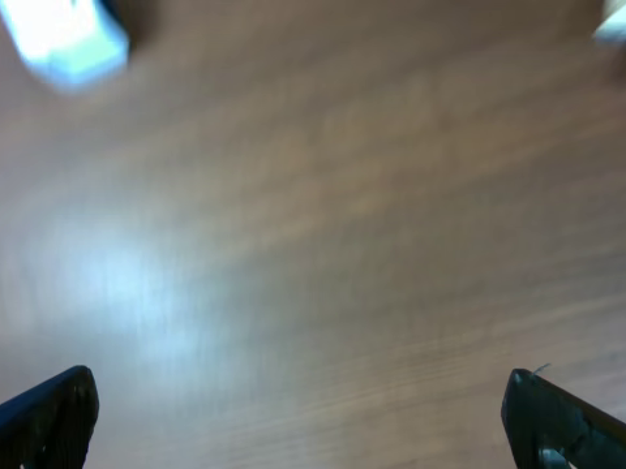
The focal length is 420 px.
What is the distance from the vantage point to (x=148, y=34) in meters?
0.43

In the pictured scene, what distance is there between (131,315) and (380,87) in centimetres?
31.4

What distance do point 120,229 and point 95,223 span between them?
0.102 feet

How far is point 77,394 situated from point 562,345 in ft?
1.10

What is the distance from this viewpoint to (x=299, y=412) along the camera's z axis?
35.7 centimetres

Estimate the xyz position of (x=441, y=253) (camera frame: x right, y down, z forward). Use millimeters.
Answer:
(104, 15, 346)

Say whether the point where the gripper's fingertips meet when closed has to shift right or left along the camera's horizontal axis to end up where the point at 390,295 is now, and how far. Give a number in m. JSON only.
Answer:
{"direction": "right", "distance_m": 0.067}

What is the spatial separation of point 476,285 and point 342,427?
0.16 metres

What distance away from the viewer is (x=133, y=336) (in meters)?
0.40

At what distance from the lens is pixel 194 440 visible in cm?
37.4

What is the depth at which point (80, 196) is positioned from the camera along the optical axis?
430mm

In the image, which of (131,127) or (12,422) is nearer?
(12,422)

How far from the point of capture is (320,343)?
0.36 meters

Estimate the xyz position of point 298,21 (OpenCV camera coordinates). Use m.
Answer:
(-0.014, -0.201, 0.397)

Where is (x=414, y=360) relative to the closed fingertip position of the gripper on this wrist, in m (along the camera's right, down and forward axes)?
(0.084, 0.066, 0.246)

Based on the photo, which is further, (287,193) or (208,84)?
(208,84)

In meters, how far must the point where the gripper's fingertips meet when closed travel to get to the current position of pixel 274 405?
0.29

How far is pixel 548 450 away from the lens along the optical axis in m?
0.08

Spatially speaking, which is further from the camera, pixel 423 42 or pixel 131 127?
pixel 131 127

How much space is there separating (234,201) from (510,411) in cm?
32.7

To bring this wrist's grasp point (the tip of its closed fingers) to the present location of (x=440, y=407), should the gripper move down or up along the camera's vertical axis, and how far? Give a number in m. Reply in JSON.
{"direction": "down", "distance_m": 0.101}

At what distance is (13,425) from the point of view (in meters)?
0.07

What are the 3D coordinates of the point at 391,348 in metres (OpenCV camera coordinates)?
(0.064, 0.093, 0.346)

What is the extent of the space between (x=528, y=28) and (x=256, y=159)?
25.4cm

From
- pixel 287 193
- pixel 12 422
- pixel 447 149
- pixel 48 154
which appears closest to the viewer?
pixel 12 422

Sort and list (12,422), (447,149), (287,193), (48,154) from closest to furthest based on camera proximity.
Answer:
(12,422), (447,149), (287,193), (48,154)

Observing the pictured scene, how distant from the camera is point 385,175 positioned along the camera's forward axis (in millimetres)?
362
